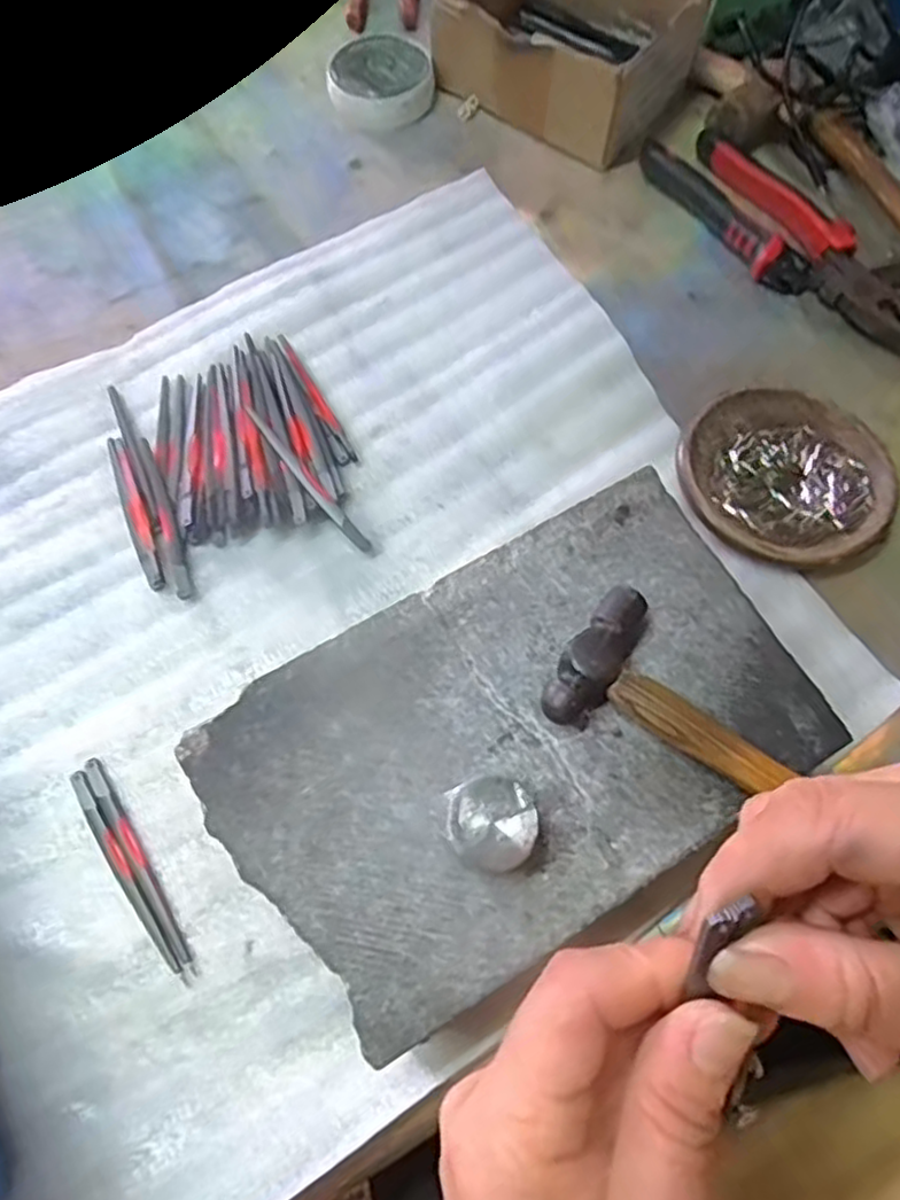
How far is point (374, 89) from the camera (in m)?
0.544
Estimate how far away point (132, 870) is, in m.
0.341
